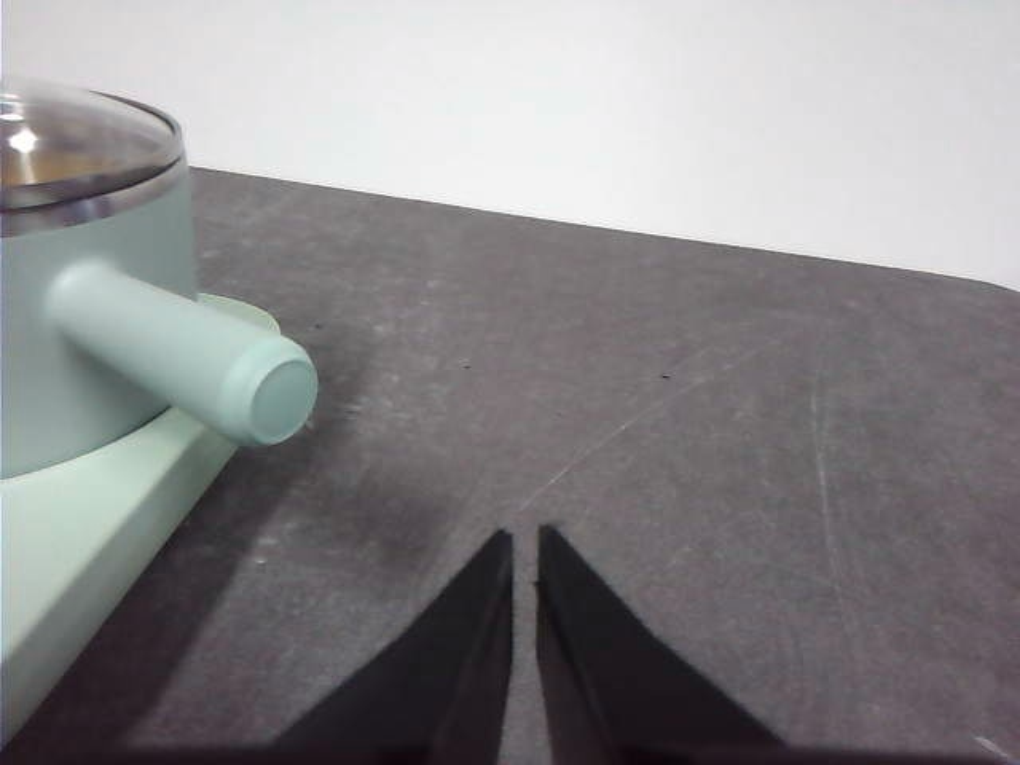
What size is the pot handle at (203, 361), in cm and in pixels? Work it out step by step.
True size: about 8.8 cm
Edge pixels: (53, 286), (308, 413)
Size in the image = sqrt((308 - 53)^2 + (413 - 286)^2) = 285 px
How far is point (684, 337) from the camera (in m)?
0.52
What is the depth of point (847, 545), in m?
0.34
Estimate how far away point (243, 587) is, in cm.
27.6
